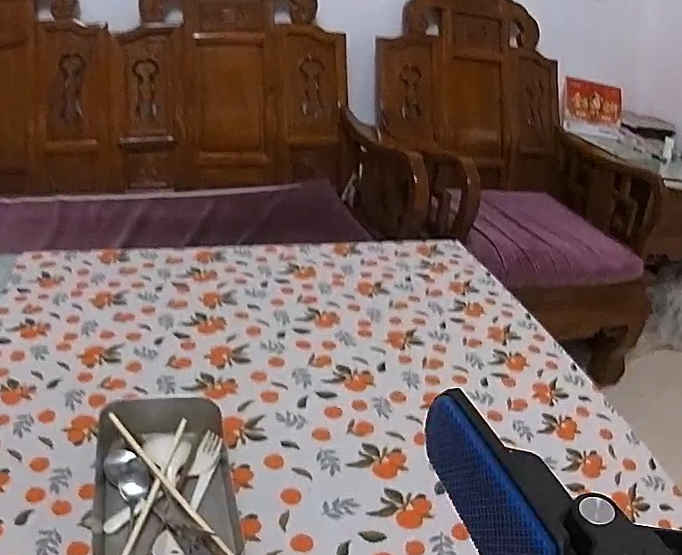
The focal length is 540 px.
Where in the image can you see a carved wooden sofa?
[54,142]

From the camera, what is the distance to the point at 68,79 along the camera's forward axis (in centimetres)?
132.9

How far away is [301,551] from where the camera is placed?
17.61 inches

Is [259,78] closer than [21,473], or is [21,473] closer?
[21,473]

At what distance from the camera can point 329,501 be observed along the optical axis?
0.504 m

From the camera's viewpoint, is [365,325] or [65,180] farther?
[65,180]

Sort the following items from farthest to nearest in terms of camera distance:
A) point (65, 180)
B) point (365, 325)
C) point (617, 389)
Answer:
point (617, 389) → point (65, 180) → point (365, 325)

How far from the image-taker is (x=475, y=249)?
4.184 feet

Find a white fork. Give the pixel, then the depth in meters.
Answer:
[208, 454], 0.510 meters

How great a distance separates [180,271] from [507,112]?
1.335 m

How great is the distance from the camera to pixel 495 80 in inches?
66.79

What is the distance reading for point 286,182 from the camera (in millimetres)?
1582

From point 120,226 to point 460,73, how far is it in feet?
3.829

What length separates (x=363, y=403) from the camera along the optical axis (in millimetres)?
640

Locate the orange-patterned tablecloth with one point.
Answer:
[301,353]

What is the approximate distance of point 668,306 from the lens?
5.661 feet

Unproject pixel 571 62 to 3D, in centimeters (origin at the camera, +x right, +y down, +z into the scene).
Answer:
(89.6, -75.7, 176.8)

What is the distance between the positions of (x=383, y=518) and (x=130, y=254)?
0.635 meters

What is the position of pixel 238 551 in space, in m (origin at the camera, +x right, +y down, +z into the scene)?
(-0.077, 0.239, 0.421)

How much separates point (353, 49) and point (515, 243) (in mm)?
778
